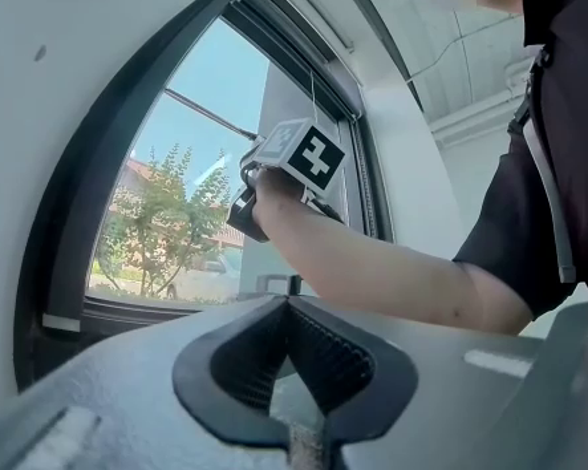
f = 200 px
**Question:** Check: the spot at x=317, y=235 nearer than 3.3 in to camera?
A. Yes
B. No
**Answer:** B.

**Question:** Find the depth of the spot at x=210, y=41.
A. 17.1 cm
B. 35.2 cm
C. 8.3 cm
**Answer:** B.

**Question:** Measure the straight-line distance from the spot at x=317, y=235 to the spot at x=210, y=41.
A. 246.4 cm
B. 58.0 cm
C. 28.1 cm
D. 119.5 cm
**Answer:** B.

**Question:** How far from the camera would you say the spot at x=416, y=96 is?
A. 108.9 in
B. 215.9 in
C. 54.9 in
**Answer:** C.

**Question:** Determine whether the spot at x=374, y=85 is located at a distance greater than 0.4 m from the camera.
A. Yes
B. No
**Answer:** A.

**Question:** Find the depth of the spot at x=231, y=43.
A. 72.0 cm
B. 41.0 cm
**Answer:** B.

